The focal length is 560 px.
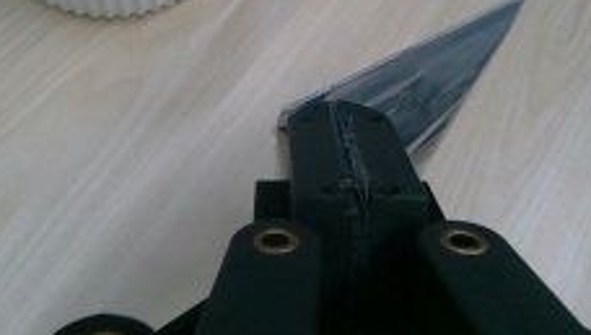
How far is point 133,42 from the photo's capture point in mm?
268

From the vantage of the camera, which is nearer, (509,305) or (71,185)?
(509,305)

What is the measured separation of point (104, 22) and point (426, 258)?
0.792 ft

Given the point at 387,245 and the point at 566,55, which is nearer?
the point at 387,245

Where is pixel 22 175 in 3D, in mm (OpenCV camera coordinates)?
(-115, 3, 236)

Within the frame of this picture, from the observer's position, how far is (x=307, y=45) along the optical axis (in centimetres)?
28.0

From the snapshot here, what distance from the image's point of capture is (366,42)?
0.29 metres

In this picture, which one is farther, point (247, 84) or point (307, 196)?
point (247, 84)

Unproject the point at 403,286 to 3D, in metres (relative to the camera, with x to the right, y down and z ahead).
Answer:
(0.016, 0.017, 0.084)

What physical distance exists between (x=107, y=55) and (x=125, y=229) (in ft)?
0.28

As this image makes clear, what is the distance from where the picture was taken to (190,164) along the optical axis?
0.25m

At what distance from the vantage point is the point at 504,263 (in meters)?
0.07

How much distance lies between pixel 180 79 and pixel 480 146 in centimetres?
14.6

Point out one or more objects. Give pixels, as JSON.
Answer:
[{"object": "packet", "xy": [436, 66]}]

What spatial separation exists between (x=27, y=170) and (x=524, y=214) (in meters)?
0.22

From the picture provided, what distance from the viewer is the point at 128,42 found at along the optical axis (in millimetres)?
268

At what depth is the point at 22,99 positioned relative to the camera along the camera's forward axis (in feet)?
0.82

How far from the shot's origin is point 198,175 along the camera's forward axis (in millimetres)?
246
